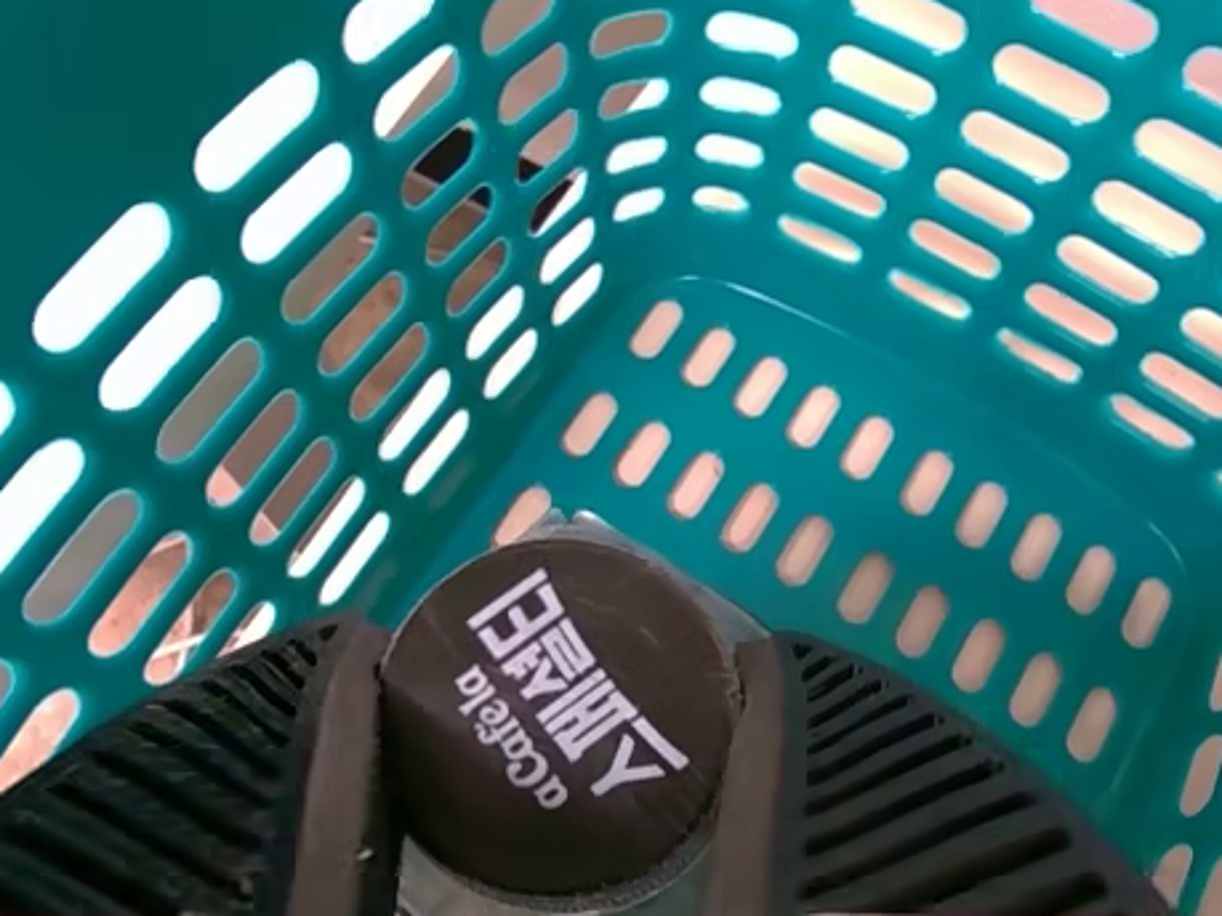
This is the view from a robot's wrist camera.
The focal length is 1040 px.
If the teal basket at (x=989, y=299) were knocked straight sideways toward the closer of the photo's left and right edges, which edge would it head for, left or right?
Right
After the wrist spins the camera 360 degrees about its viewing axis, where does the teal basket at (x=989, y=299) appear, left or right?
Right
